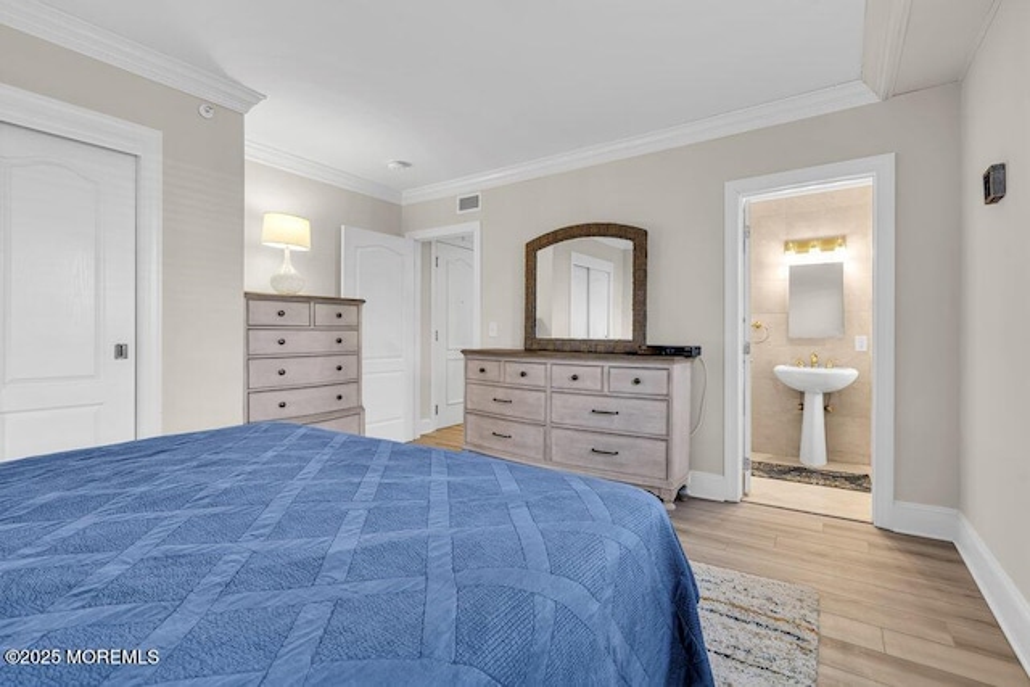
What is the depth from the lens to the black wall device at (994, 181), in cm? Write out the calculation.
Edge pixels: (994, 163), (993, 204)
Physical size parallel to the image plane ≈ 16.4 cm
Size in the image = sqrt((994 - 993)^2 + (204 - 163)^2) = 41 px
Focal length ≈ 510 px
Depth = focal length * physical size / size in the image = 510 * 16.4 / 41 = 204.0 cm
